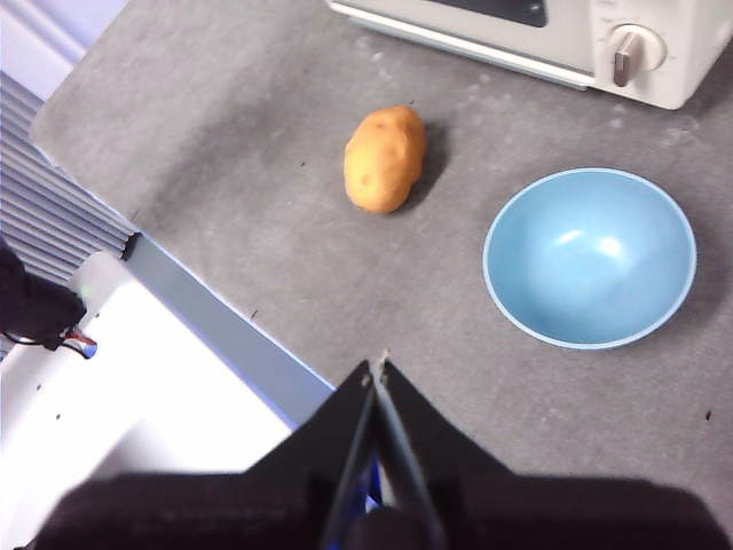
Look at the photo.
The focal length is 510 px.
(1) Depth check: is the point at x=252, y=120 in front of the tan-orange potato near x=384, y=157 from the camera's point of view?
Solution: no
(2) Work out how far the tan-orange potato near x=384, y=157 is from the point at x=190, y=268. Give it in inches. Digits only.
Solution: 9.4
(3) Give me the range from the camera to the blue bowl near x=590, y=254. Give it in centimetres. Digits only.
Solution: 37.1
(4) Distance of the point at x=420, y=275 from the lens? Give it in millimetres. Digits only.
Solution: 423
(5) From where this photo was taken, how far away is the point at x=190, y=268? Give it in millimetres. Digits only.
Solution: 524
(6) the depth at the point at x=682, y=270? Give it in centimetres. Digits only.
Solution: 30.7
